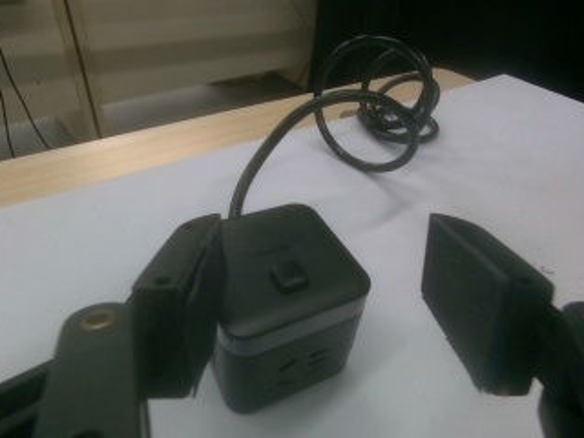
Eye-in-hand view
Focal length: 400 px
1. distance from camera to the spot at x=192, y=46?
(a) 1.4 m
(b) 0.9 m
a
2. How much more distant from the viewpoint is the spot at x=261, y=64 than the spot at x=70, y=46?
(a) 0.9 m
(b) 0.5 m
(c) 0.2 m
b
3. nearer the camera? the black cube power strip located at x=287, y=305 or the spot at x=92, y=385
(a) the black cube power strip located at x=287, y=305
(b) the spot at x=92, y=385
b
4. How much distance separates the camera from the spot at x=192, y=66?
(a) 2.7 m
(b) 0.8 m
(c) 1.5 m
c
5. Between the spot at x=265, y=225 and the spot at x=201, y=37, how much farther out is the latter?
(a) 1.2 m
(b) 1.9 m
a
6. I'd like to know the distance between the spot at x=265, y=225 and the spot at x=201, y=37.
(a) 1.4 m
(b) 0.7 m
(c) 2.9 m
a
